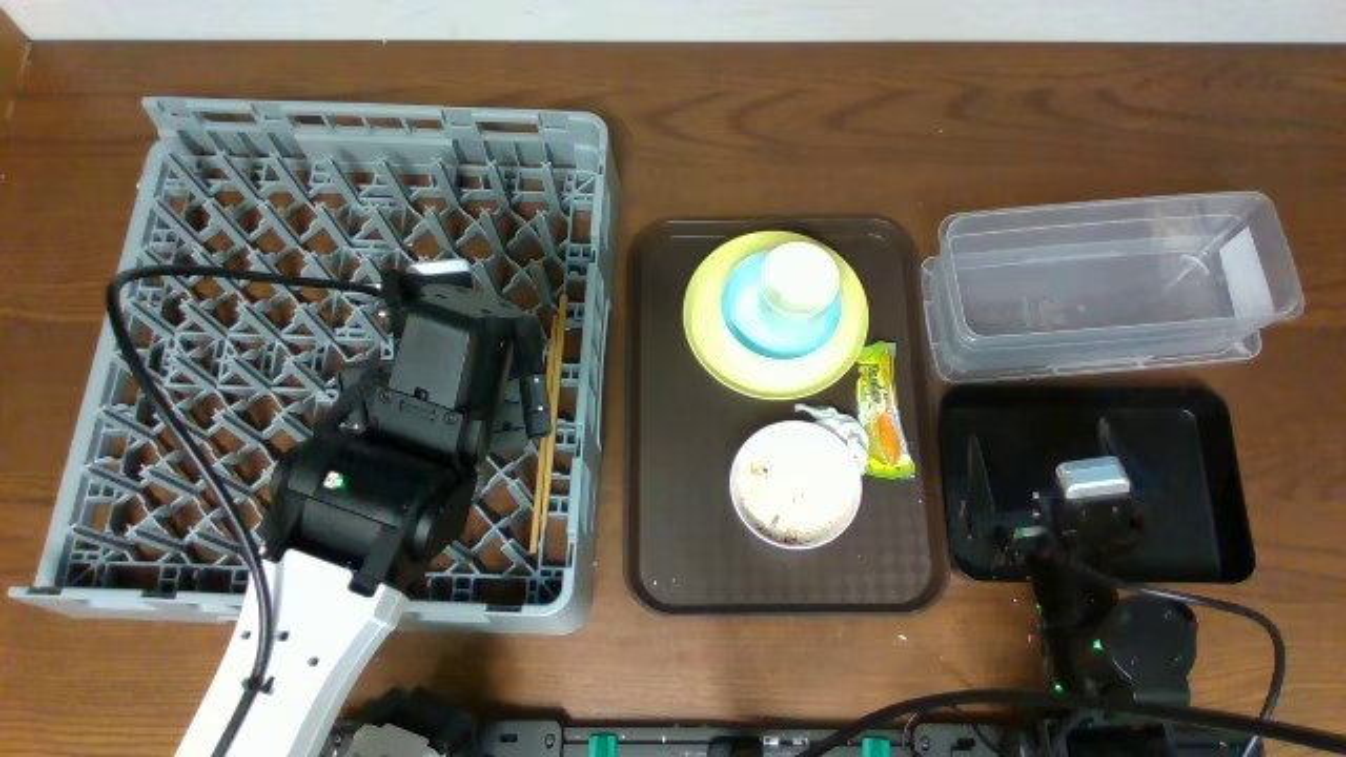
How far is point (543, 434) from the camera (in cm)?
66.2
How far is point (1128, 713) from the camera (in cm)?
60.7
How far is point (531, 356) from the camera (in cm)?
65.0
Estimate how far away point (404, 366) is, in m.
0.495
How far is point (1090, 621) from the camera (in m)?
0.612
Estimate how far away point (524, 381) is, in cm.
62.7
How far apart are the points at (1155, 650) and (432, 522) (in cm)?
43.9
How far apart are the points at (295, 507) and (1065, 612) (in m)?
0.513
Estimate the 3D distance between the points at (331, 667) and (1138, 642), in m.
0.467
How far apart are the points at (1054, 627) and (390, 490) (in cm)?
47.4
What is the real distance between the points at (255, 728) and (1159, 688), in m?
0.500
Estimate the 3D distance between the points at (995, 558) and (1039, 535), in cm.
4.6
